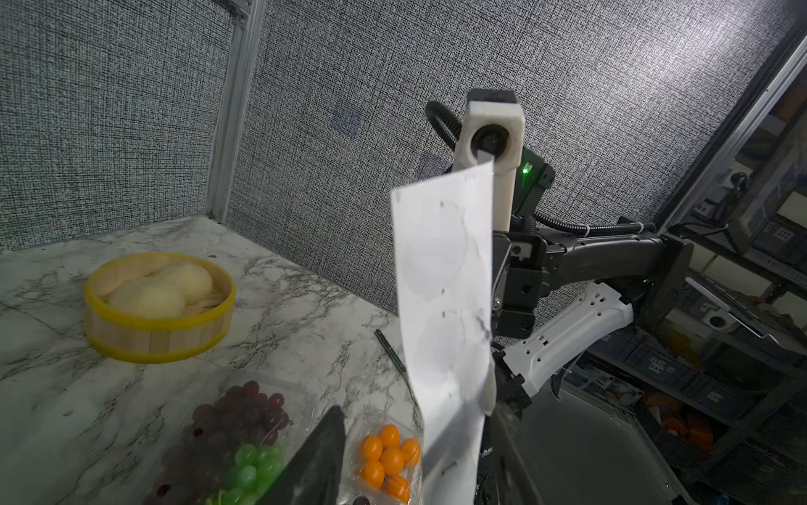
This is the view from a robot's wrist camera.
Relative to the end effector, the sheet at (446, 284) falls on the right.
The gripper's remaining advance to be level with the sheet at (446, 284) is 1.0cm.
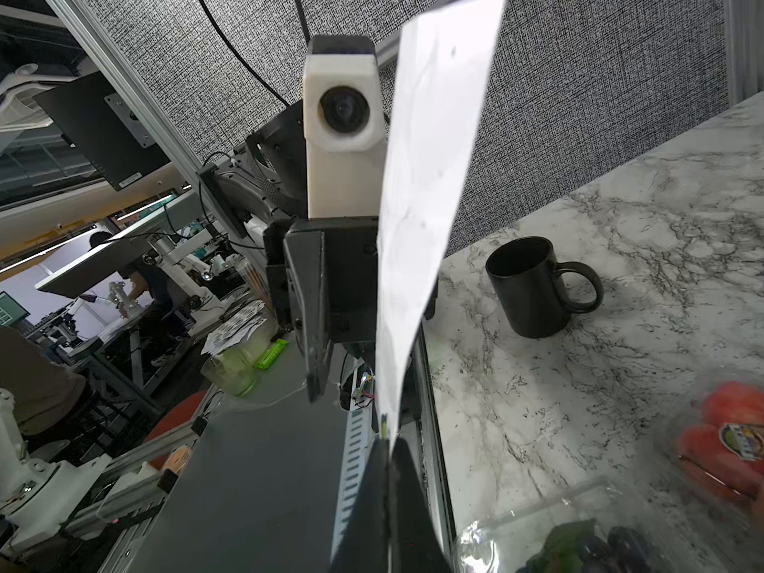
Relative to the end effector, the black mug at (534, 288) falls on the right.
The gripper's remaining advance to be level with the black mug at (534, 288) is 28.6cm.
